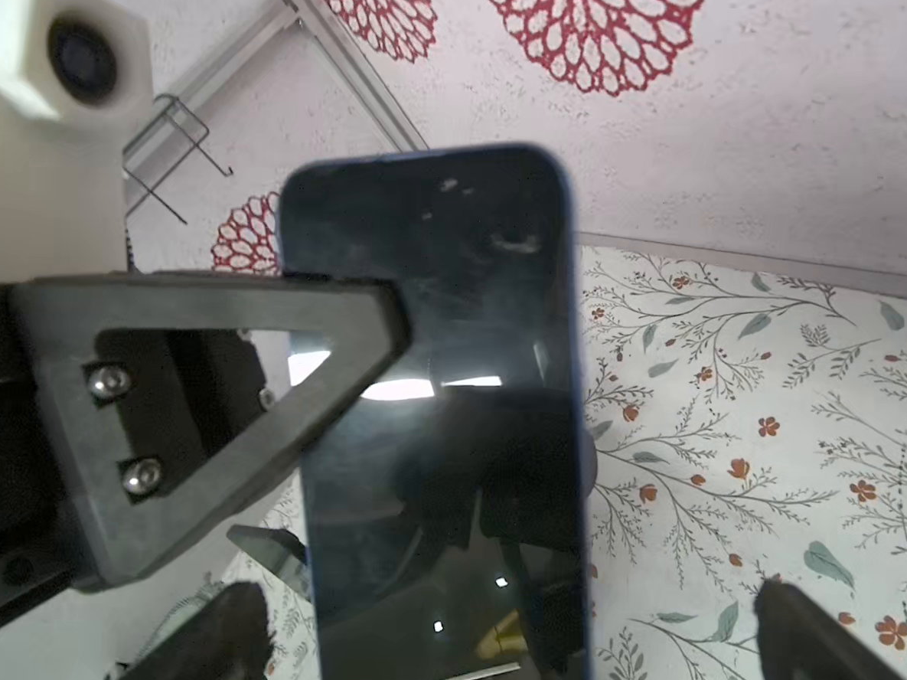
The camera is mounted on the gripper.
Query: The distance from the gripper fingertips to the phone is what?
Result: 3.7 cm
